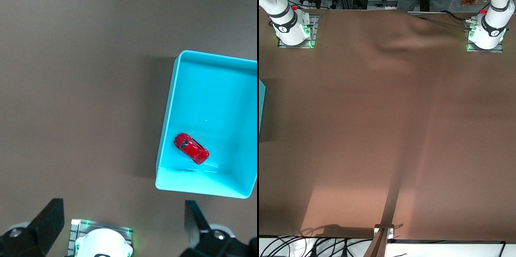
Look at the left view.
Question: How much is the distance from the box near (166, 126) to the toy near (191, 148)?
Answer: 8.9 cm

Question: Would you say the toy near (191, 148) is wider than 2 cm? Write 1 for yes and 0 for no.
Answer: 1

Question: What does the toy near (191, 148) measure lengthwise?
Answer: 8.1 cm

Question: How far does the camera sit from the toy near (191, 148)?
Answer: 44.9 cm

